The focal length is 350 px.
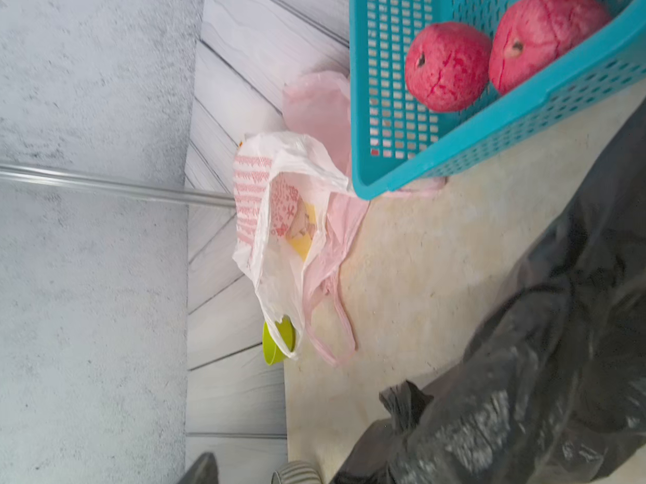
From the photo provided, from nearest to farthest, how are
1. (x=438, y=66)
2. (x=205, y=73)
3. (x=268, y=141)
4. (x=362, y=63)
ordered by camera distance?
(x=438, y=66)
(x=362, y=63)
(x=268, y=141)
(x=205, y=73)

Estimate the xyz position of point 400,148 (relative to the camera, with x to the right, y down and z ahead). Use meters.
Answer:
(0.078, -0.086, 0.351)

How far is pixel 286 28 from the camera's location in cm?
57.0

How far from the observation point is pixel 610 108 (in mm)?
234

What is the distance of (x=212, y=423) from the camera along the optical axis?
2.471 feet

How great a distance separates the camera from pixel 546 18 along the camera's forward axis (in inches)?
8.24

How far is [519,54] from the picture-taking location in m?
0.221

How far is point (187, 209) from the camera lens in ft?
2.963

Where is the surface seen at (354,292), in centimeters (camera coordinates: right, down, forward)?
(5.0, 7.5, 53.6)

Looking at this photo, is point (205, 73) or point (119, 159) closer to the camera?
point (205, 73)

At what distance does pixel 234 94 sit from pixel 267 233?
30.5 cm

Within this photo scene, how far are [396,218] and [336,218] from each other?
11.5 centimetres

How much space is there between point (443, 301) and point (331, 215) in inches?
9.10

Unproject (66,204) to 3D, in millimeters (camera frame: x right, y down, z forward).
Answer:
(-568, -77, 783)

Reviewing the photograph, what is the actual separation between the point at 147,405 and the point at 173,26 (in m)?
0.665

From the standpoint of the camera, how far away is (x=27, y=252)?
72.0cm

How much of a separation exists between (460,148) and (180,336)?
2.456 ft

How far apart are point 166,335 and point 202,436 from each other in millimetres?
217

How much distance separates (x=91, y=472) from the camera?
639 mm

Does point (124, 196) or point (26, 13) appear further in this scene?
point (124, 196)

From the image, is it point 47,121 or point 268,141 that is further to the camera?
point 47,121

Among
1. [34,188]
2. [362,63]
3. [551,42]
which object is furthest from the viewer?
[34,188]

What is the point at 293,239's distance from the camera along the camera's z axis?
60.9 centimetres
